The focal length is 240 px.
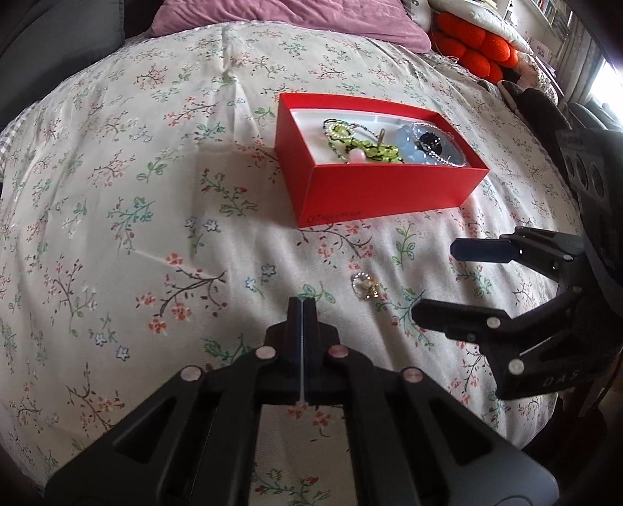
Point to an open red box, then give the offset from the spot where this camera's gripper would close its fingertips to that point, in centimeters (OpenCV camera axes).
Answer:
[389, 190], offset (6.1, -7.2, 2.5)

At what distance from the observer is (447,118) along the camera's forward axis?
11.88 inches

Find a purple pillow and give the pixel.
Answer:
[295, 19]

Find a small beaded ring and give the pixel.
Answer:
[364,285]

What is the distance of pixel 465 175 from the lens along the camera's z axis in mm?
160

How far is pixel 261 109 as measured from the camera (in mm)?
227

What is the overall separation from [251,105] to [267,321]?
0.223 m

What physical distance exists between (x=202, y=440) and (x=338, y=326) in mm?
104

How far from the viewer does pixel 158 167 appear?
0.552ft

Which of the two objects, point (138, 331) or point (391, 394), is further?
point (138, 331)

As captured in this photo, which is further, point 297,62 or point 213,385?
point 297,62

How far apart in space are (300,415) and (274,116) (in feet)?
0.860

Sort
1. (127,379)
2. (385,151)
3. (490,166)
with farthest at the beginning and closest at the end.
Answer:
(490,166) > (385,151) > (127,379)

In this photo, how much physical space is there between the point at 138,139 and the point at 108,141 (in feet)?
0.153

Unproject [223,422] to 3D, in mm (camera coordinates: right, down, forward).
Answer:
(-20, 46, 47)

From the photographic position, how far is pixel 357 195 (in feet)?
0.497

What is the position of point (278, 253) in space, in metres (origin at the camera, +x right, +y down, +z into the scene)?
(-0.015, 0.005, 0.153)

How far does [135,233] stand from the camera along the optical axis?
14.0cm

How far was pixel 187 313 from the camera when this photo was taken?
0.124 m

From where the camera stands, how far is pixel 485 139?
1.011 feet
